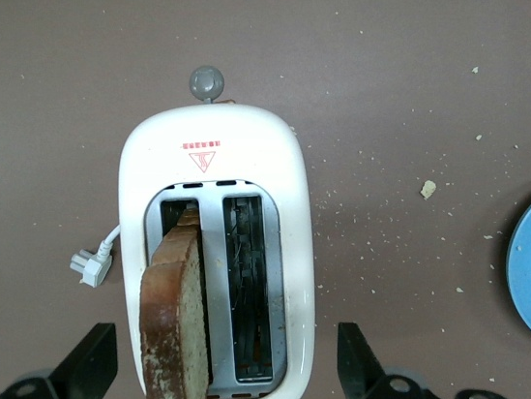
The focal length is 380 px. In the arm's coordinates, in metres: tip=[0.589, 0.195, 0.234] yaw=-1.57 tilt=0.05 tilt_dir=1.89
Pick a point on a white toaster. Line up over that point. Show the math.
White toaster: pixel (215, 171)
Spot straight below the gripper: (244, 262)
Offset right in the image ≈ -0.016 m
Offset up in the image ≈ 0.065 m
Image right, in the arm's axes = (cos(yaw), sin(yaw)) = (cos(-1.57), sin(-1.57)) = (0.001, -1.000)
Image up, in the arm's axes = (-sin(yaw), cos(yaw)) = (1.000, 0.001)
Move = offset right × image right + offset up × image up = -0.016 × (0.001, -1.000) + 0.065 × (1.000, 0.001) = (0.065, 0.016) m
New position = tip + move = (0.589, 0.195) + (0.065, 0.016) = (0.654, 0.211) m
Length of the move = √(0.065² + 0.016²) = 0.067 m
Lined up before moving (within 0.02 m)? 0.067 ≥ 0.02, so no
